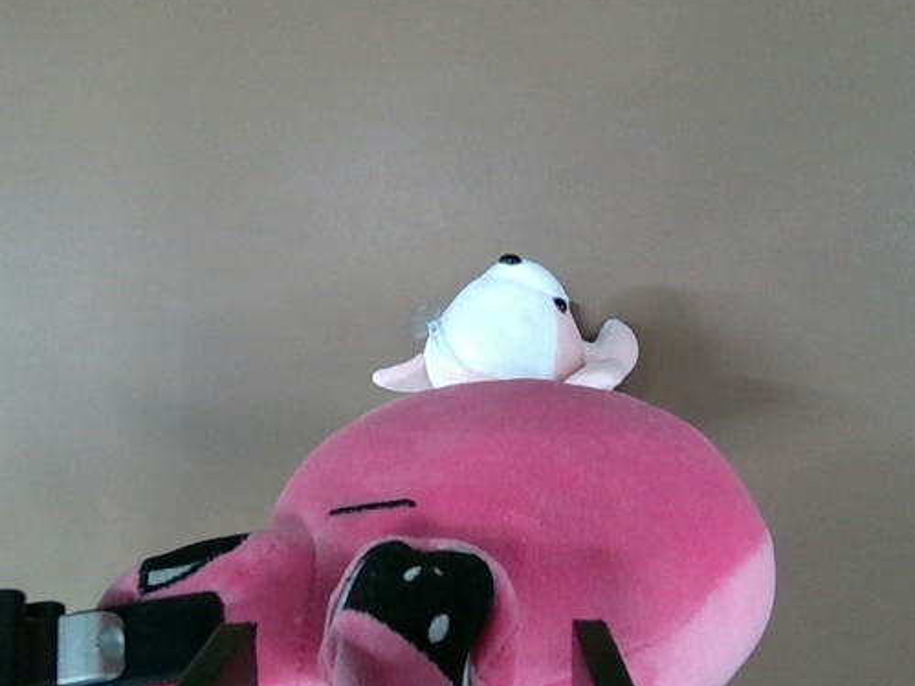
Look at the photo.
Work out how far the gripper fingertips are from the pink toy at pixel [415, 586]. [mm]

15 millimeters

